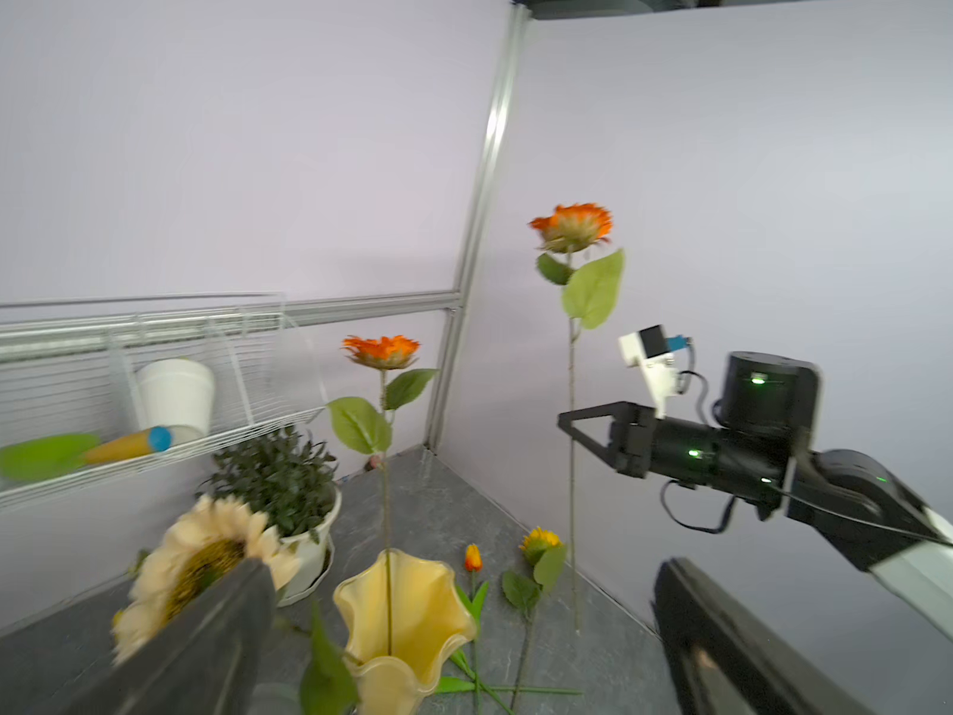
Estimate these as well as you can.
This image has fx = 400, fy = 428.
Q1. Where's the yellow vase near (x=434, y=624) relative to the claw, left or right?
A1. left

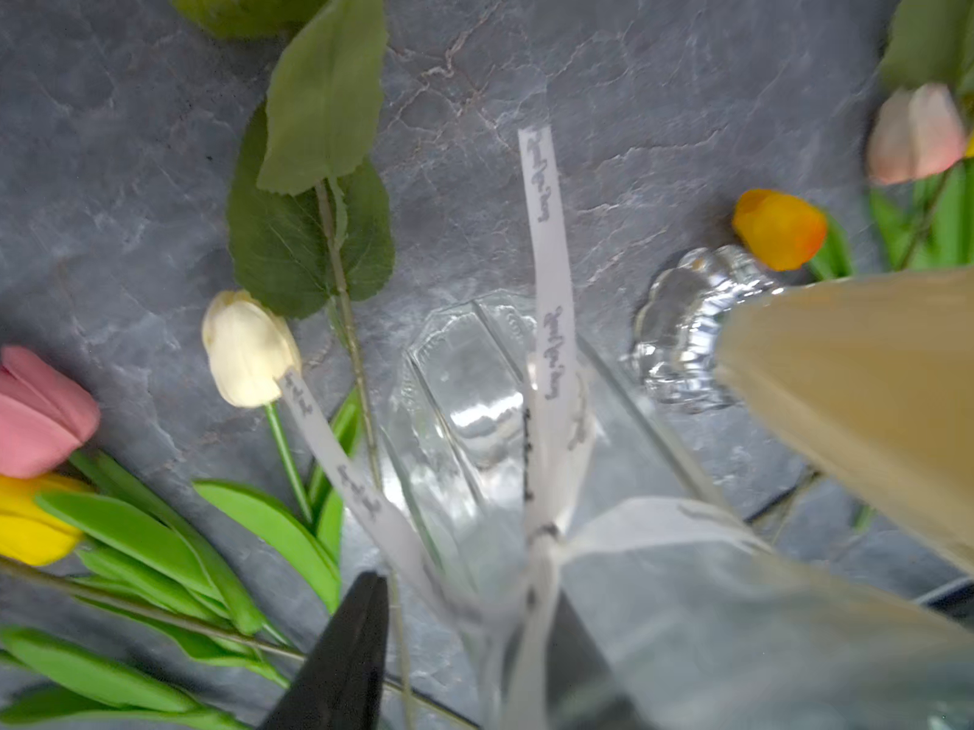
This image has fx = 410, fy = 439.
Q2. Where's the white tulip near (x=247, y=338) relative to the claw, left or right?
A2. left

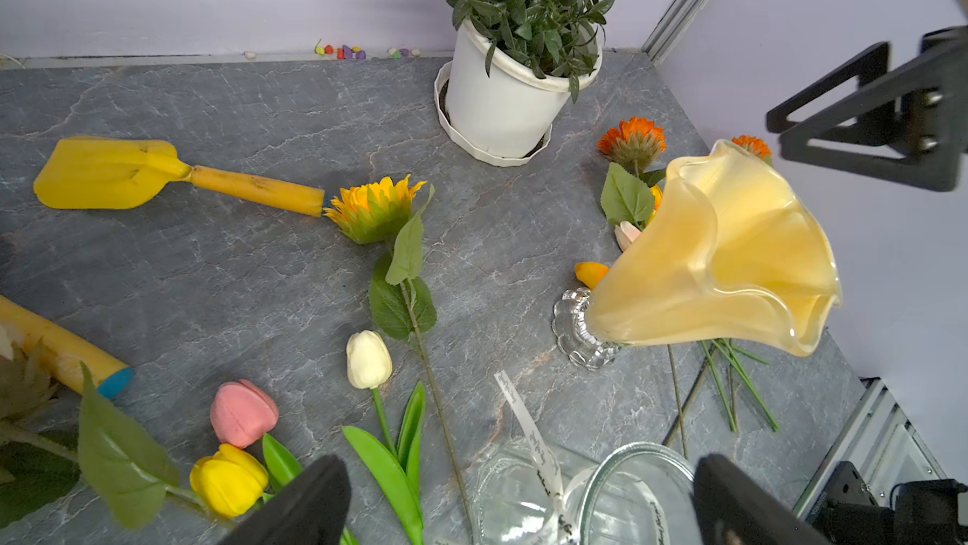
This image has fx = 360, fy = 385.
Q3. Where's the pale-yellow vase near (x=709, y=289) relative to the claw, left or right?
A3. right

